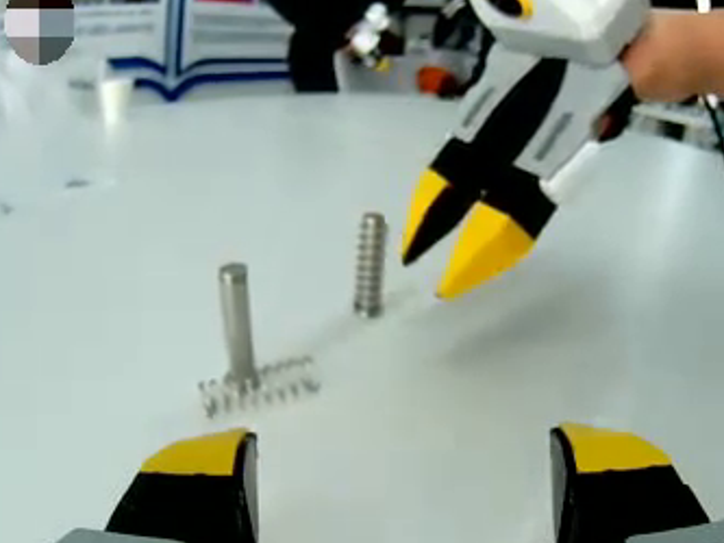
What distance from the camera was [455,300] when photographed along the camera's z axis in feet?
0.917

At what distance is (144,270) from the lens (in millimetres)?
284

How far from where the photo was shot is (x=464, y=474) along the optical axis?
0.162 m

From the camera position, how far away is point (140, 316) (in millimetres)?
239

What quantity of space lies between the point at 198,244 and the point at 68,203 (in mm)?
182

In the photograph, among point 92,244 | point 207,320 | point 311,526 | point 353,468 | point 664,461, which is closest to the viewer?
point 664,461

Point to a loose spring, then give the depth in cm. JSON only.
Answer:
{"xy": [264, 389], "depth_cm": 19.9}

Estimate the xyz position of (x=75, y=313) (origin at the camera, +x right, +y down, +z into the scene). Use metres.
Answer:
(-0.167, 0.029, 0.231)

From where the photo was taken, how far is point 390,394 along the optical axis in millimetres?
204

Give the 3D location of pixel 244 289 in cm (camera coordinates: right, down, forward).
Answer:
(-4.6, 0.8, 17.8)

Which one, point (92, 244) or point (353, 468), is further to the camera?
point (92, 244)

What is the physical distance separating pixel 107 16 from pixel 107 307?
83.10 inches

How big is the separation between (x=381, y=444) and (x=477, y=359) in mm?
77

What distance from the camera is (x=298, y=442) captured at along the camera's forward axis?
0.174 metres

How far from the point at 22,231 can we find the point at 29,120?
0.956 m

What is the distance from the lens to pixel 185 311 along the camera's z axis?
0.816 feet

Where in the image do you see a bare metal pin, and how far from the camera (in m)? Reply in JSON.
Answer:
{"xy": [238, 320], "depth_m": 0.182}

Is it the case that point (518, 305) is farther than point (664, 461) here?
Yes

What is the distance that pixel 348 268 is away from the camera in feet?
1.028
